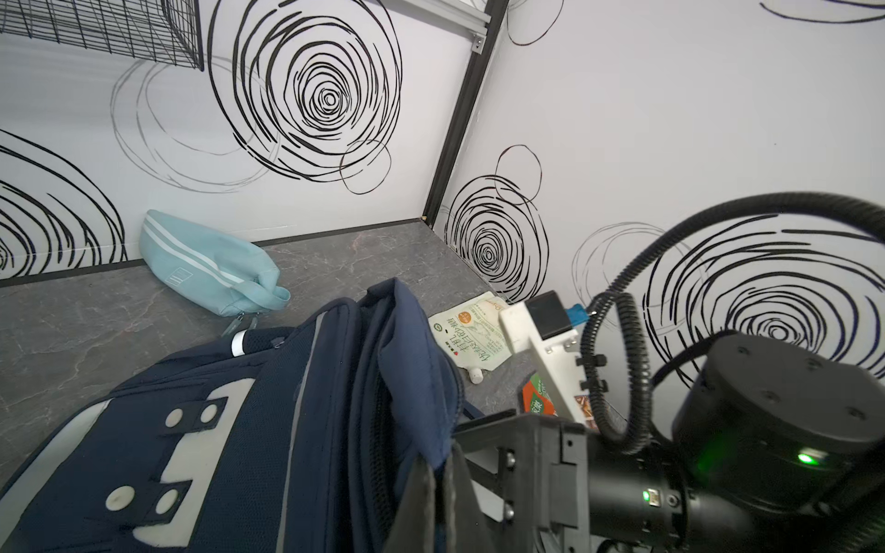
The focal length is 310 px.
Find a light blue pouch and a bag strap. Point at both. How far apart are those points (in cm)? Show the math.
Light blue pouch: at (213, 267), depth ~ 45.6 cm
Bag strap: at (250, 289), depth ~ 41.9 cm
Gap in the image plane ~ 8.2 cm
Depth gap = 45.6 - 41.9 = 3.7 cm
Distance = sqrt(gap in the image plane**2 + depth gap**2) = sqrt(8.2**2 + 3.7**2) = 9.0 cm
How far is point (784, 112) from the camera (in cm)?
38.8
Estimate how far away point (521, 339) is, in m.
0.217
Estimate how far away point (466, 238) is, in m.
0.819
